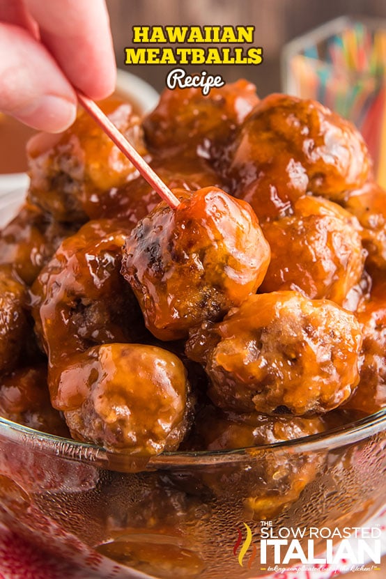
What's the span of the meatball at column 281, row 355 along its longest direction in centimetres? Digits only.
3.9
